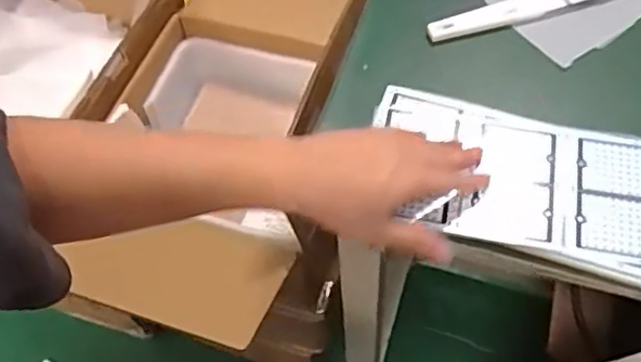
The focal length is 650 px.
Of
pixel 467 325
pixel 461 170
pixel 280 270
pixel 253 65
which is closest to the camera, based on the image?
pixel 461 170

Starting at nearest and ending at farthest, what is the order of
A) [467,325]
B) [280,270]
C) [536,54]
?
[536,54], [280,270], [467,325]

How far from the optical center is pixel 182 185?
0.427 metres

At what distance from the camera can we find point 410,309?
4.146 ft

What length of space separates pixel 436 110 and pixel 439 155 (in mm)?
92

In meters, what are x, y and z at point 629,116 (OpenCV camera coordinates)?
(0.290, -0.060, 0.600)

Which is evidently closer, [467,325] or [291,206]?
[291,206]

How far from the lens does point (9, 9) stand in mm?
1107

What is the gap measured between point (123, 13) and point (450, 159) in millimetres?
767

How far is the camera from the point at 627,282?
0.493 metres

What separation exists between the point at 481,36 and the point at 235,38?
44.4cm

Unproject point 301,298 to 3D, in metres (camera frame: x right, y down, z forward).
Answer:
(-0.026, 0.165, 0.909)

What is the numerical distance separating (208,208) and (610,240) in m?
0.309

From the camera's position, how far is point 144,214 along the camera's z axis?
43.8cm

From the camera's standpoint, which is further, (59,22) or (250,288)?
(59,22)

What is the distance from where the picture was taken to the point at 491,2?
2.140 feet

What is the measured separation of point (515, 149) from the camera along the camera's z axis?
1.809 feet

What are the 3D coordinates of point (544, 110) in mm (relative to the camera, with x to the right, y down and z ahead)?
(212, -67, 607)

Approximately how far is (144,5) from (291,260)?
1.431 ft

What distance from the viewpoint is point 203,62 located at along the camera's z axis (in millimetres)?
991

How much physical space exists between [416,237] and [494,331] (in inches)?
32.38

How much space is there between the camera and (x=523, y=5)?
645 mm
